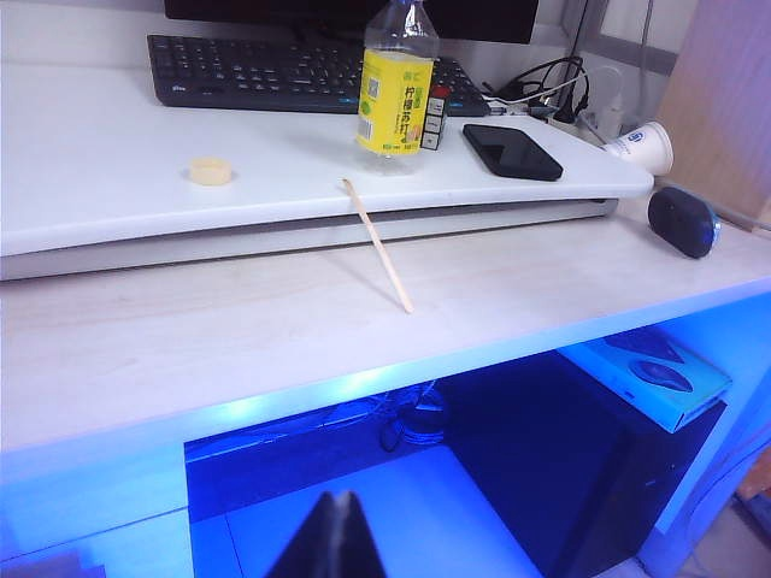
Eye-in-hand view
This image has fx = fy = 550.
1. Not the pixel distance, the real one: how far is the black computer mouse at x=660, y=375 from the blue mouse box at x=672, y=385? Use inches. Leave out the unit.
1.0
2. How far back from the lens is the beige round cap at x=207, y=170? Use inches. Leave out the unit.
18.2
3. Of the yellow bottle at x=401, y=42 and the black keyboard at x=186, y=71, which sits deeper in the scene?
black keyboard
